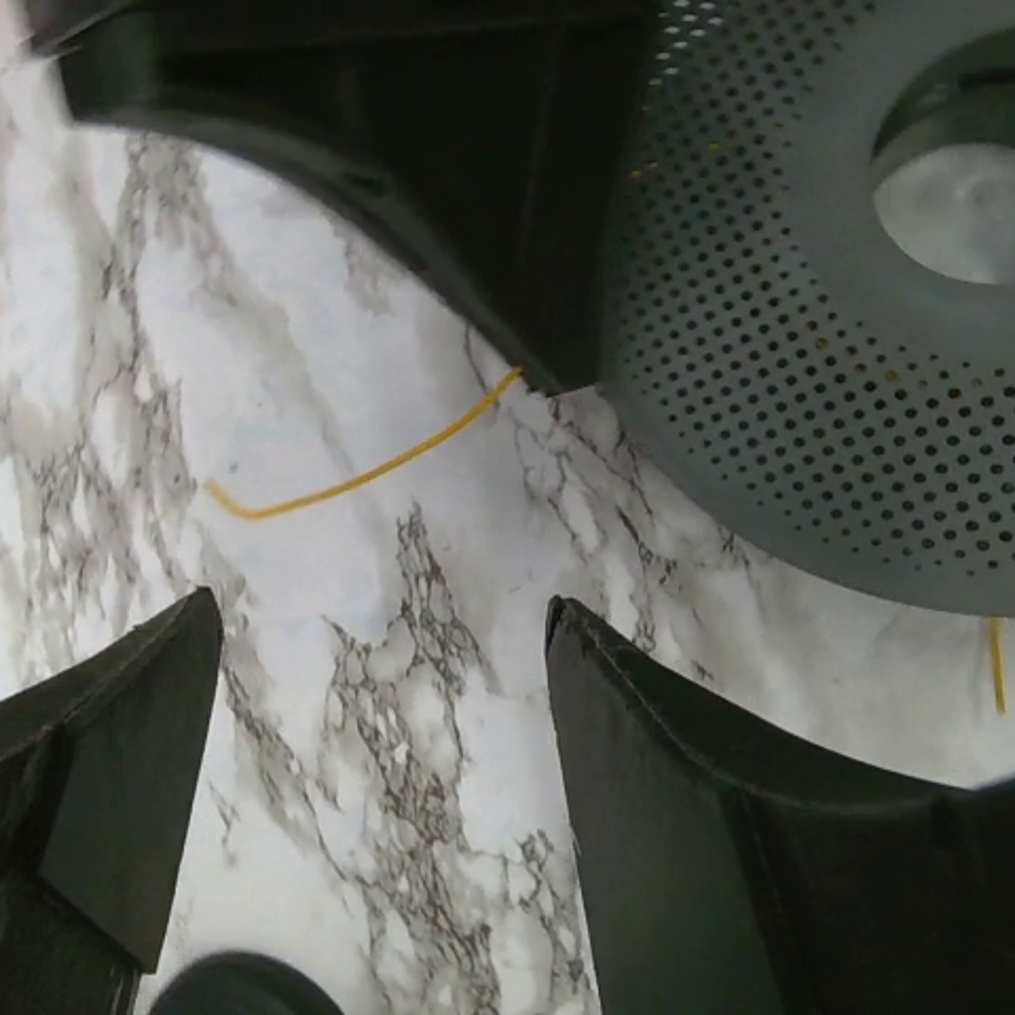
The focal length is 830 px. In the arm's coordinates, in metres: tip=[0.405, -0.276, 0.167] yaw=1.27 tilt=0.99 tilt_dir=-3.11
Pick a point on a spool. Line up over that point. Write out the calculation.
Spool: pixel (878, 341)
Going straight down, the gripper lands at: (594, 588)
Gap right in the image ≈ 0.084 m
Gap up in the image ≈ 0.060 m
Image right, in the arm's axes = (cos(yaw), sin(yaw)) = (cos(1.27), sin(1.27)) = (0.296, 0.955)
Image up, in the arm's axes = (-sin(yaw), cos(yaw)) = (-0.955, 0.296)
Move = gap right × image right + gap up × image up = 0.084 × (0.296, 0.955) + 0.060 × (-0.955, 0.296) = (-0.032, 0.098) m
Target = tip + move = (0.405, -0.276) + (-0.032, 0.098) = (0.373, -0.178) m
Length of the move = √((-0.032)² + 0.098²) = 0.103 m
Lined up already (within 0.02 m)? 0.103 ≥ 0.02, so no
